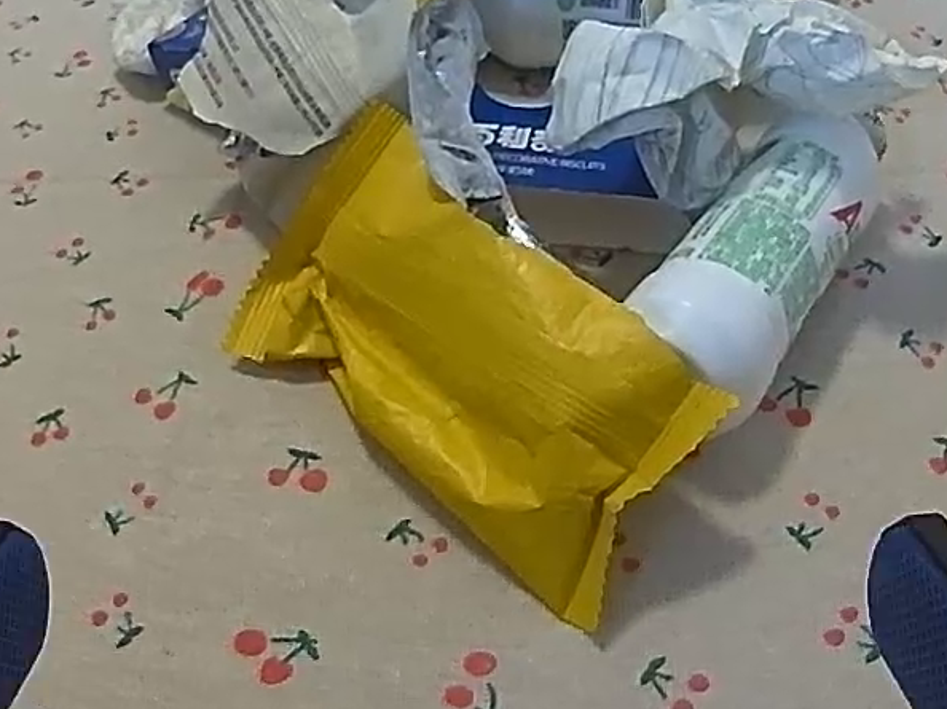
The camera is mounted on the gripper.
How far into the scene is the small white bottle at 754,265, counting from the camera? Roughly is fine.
Approximately 8 inches.
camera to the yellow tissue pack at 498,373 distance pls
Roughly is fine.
The yellow tissue pack at 498,373 sits about 8 inches away.
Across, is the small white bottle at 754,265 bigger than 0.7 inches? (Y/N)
Y
